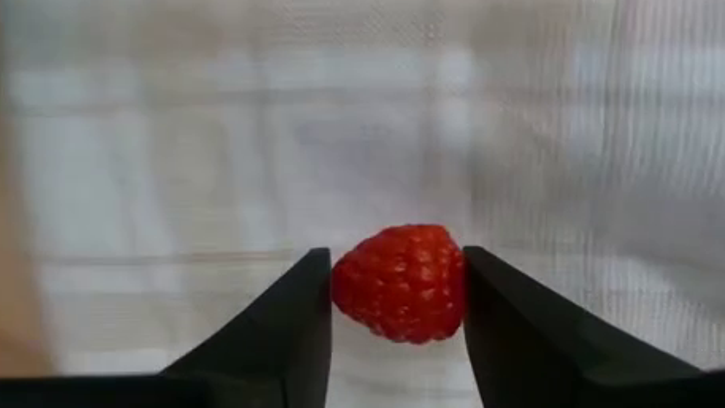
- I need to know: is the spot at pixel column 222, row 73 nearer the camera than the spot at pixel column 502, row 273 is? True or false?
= False
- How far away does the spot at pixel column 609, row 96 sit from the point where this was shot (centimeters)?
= 10.2
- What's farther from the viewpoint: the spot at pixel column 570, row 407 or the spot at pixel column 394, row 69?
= spot at pixel column 394, row 69
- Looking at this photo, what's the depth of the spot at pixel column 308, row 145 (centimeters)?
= 11.9
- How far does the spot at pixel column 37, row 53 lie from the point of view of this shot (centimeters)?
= 11.4
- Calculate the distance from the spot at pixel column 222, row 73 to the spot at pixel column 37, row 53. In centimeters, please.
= 4.3
